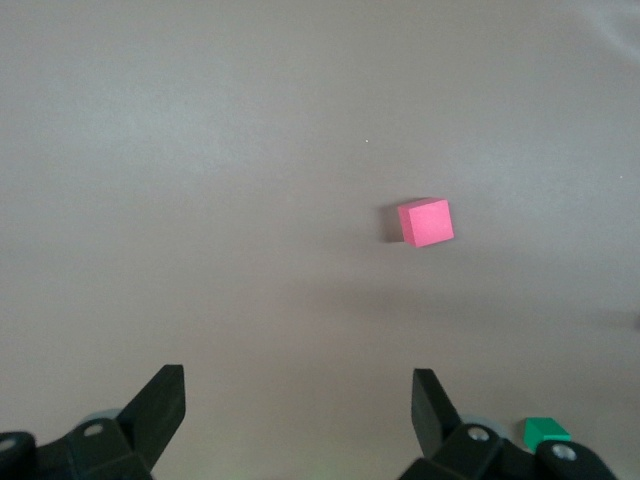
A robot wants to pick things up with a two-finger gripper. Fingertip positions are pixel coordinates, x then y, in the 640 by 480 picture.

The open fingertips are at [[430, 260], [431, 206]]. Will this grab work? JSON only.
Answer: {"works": false, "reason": "finger_hits_object"}

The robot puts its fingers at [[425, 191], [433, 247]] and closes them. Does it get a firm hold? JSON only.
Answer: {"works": true}

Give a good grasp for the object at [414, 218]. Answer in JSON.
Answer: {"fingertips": [[419, 194], [429, 247]]}

